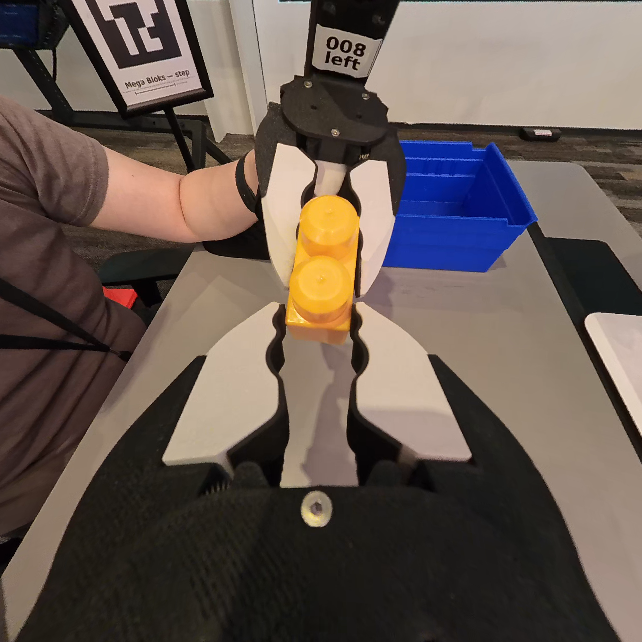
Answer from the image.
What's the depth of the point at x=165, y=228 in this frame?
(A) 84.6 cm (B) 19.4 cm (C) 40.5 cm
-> C
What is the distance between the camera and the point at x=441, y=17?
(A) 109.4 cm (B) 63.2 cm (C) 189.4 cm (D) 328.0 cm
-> C
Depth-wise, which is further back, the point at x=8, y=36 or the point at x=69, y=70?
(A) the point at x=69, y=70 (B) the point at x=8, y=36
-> A
